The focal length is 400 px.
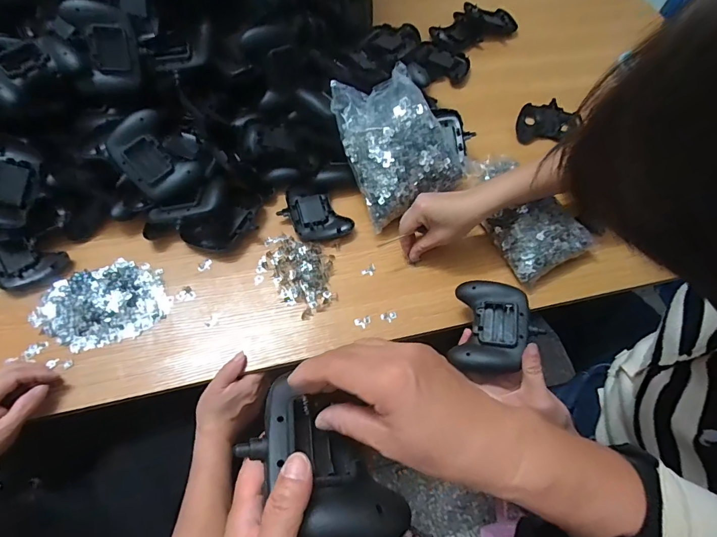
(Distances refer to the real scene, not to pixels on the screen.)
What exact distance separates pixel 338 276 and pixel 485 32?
2.101 ft

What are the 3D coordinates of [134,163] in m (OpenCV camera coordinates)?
(-0.321, -0.151, 0.568)

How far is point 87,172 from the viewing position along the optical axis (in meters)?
0.57

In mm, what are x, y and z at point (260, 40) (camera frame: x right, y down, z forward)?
(-150, -350, 608)

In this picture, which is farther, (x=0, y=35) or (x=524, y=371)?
(x=0, y=35)

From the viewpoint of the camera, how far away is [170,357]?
53.6cm

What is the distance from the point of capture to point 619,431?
528mm

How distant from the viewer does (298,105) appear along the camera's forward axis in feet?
2.16

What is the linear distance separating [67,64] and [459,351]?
0.66 meters

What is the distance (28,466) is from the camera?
0.50m

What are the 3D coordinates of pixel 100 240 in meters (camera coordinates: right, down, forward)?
(-0.395, -0.042, 0.608)

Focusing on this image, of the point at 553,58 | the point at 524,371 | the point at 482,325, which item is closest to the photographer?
the point at 524,371

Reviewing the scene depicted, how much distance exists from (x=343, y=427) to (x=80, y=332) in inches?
18.21

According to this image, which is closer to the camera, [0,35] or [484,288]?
[484,288]

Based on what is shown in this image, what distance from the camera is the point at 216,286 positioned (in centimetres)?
57.3

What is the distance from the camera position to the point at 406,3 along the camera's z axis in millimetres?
895

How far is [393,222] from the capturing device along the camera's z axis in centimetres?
60.7

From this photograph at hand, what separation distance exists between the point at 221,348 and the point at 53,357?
22.5 centimetres

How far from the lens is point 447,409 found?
21.6 cm

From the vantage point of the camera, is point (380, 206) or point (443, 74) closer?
point (380, 206)

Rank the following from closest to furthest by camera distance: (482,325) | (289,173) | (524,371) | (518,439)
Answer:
(518,439) → (524,371) → (482,325) → (289,173)

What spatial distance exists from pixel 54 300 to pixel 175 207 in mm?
209

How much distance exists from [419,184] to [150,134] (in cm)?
39.8
